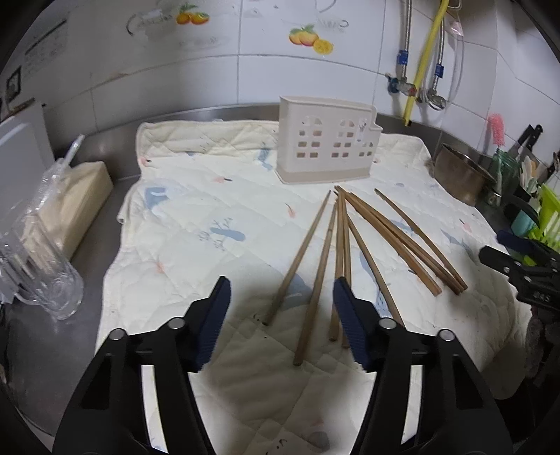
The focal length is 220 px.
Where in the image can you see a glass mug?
(46, 284)

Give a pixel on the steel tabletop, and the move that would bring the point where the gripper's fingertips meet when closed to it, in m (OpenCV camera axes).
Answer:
(116, 165), offset (-0.364, -0.169, 0.225)

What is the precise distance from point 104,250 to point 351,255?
34.2 cm

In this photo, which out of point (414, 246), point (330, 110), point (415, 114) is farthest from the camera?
point (415, 114)

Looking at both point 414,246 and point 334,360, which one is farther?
point 414,246

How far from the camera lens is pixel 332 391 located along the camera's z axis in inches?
5.29

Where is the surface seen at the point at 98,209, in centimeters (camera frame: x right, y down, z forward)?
(-34.4, -3.1, 29.4)

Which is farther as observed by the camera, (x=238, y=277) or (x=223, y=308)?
(x=238, y=277)

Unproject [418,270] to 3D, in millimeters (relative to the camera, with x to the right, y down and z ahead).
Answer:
(172, 56, 229)

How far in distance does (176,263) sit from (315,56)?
0.464 meters

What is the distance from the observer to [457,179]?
37.0cm

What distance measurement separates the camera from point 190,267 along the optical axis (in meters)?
0.221

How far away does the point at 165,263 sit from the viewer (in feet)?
0.721

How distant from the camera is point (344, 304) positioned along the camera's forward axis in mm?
97

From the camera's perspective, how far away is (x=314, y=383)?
0.460 ft

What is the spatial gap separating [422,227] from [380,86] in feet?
1.231

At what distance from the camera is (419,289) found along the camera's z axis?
21.1cm

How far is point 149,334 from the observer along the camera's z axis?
0.222 feet

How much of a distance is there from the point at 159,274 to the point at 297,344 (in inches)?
6.38
